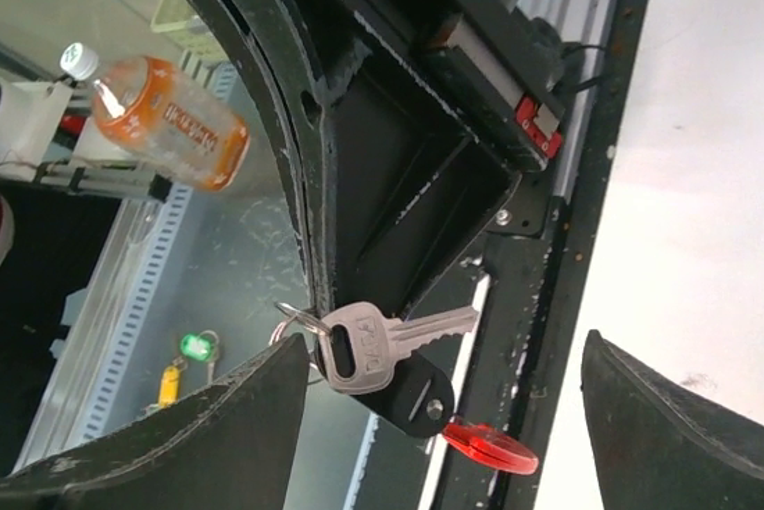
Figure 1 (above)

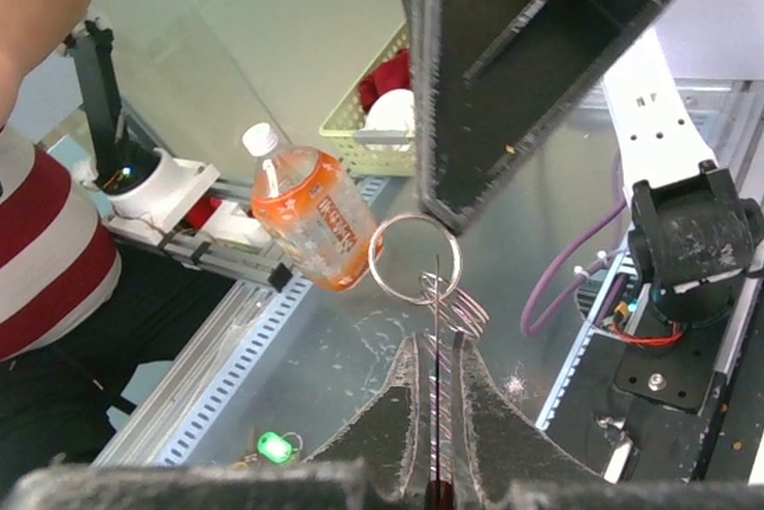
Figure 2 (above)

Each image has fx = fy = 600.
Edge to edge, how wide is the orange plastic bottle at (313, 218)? The orange plastic bottle at (313, 218): about 0.103 m.
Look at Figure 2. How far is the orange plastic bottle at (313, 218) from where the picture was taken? Roughly 0.607 m.
